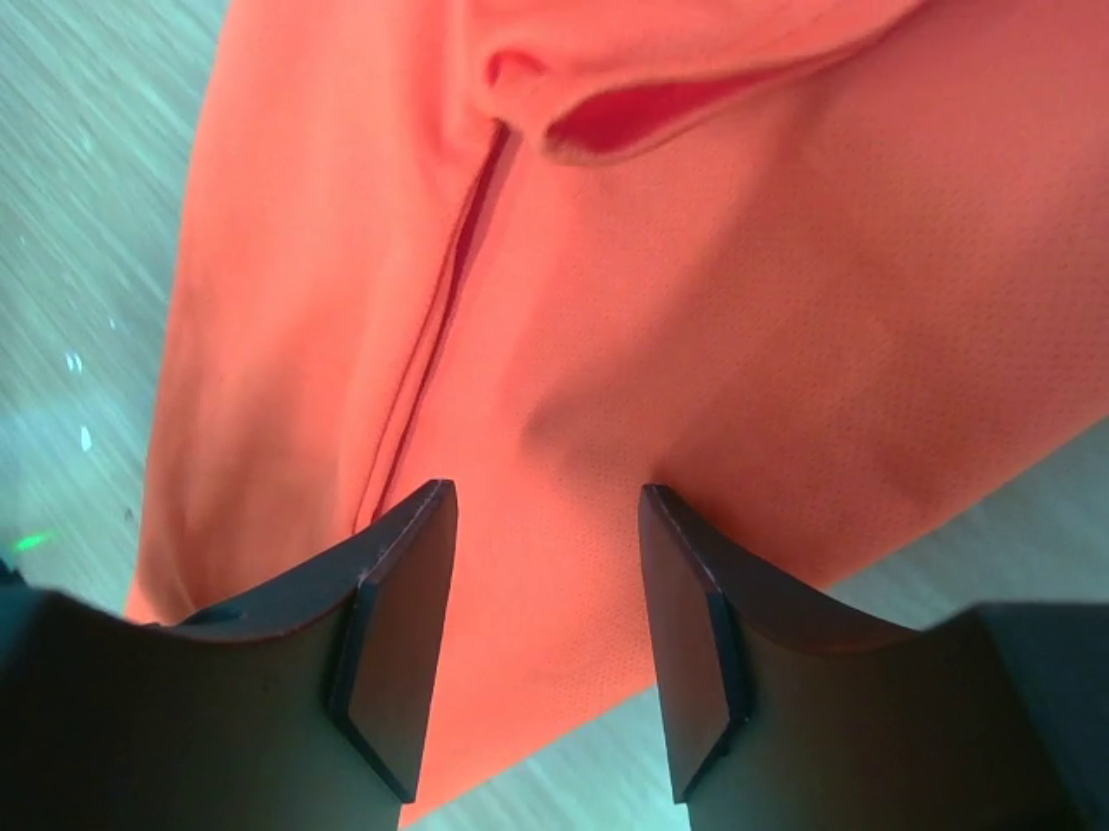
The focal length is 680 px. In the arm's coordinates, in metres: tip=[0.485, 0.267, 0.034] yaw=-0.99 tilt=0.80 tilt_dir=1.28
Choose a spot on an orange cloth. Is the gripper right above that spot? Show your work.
Orange cloth: pixel (771, 264)
Going straight down, the gripper lands at: (577, 477)
Error right in the picture ≈ 0.041 m
Error up in the picture ≈ 0.052 m
Picture right, in the arm's axes = (cos(yaw), sin(yaw)) = (cos(-0.99), sin(-0.99)) = (0.549, -0.836)
Picture up, in the arm's axes = (-sin(yaw), cos(yaw)) = (0.836, 0.549)
Move = error right × picture right + error up × picture up = 0.041 × (0.549, -0.836) + 0.052 × (0.836, 0.549) = (0.066, -0.006) m
New position = tip + move = (0.485, 0.267) + (0.066, -0.006) = (0.551, 0.261) m
Length of the move = √(0.066² + (-0.006)²) = 0.066 m
Lined up (within 0.02 m)? 0.066 ≥ 0.02, so no
